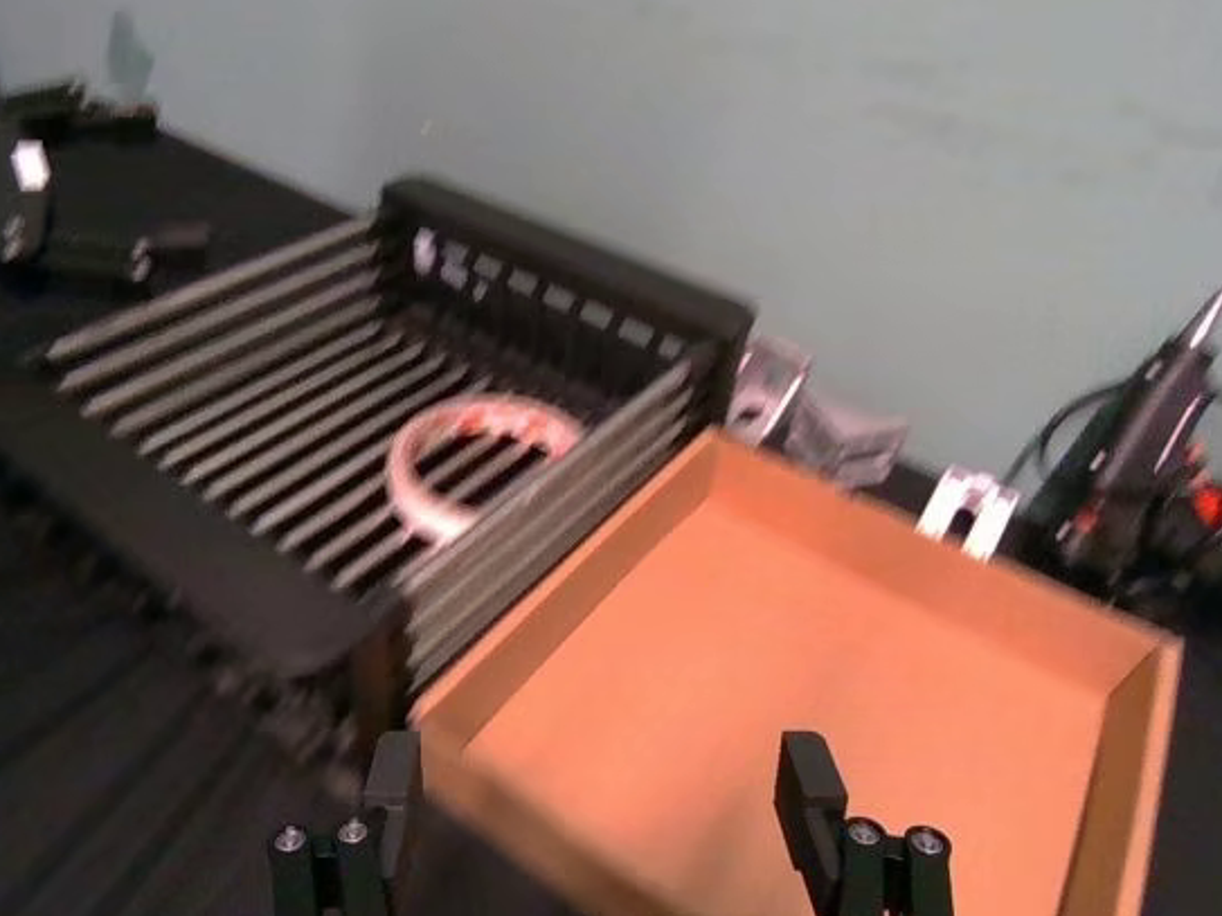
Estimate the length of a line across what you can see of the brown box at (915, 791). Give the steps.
Actual size ~ 20.6 cm
Endpoints: (508, 612), (1140, 890)
Apparent size = sqrt((1140 - 508)**2 + (890 - 612)**2) = 690 px
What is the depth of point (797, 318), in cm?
47.9
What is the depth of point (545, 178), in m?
0.538
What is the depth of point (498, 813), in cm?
27.2
